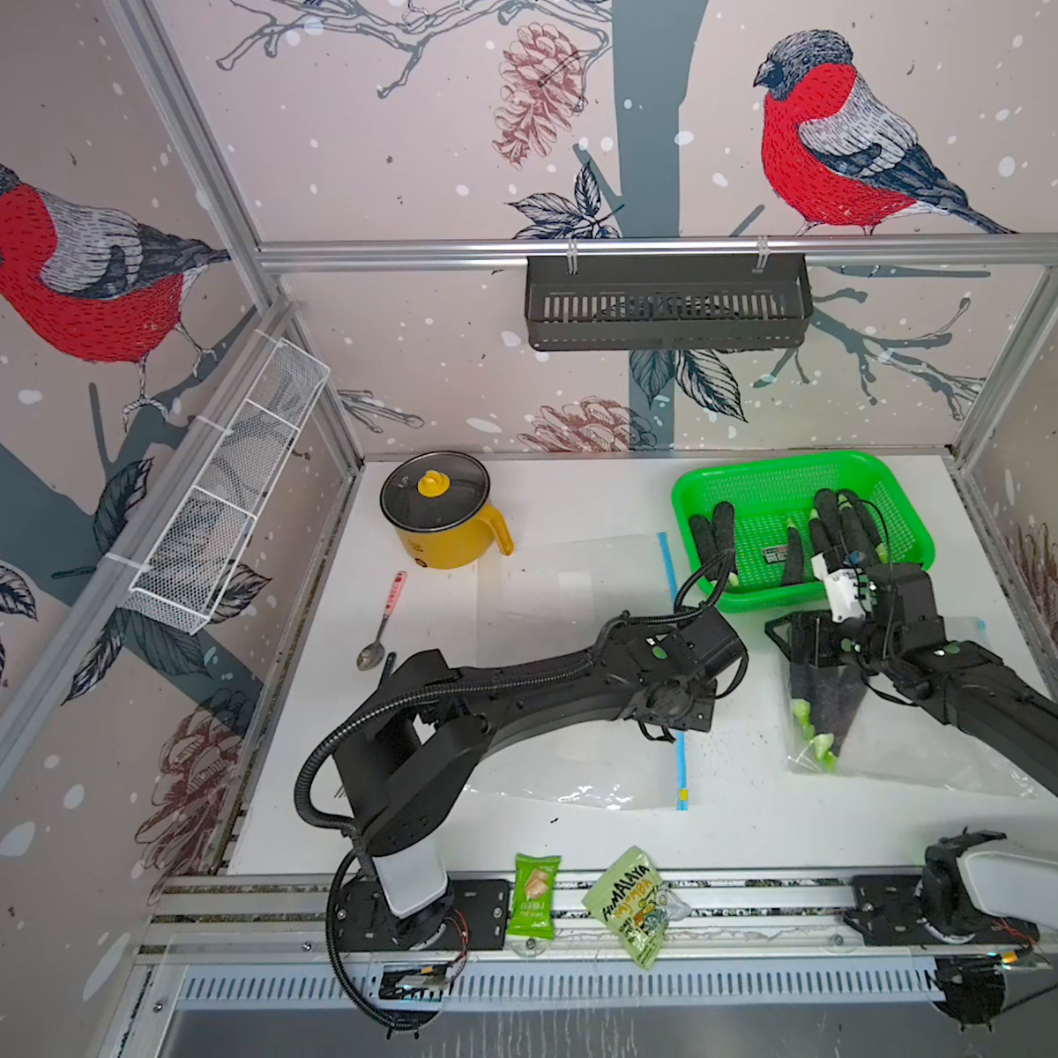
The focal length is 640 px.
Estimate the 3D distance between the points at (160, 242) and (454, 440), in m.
0.554
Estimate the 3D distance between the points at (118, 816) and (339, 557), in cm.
45.4
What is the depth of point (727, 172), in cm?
89.8
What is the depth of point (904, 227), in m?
0.946
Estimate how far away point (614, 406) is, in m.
1.204
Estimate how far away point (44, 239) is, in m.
0.638
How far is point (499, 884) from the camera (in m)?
0.762
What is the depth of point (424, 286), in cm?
101.2
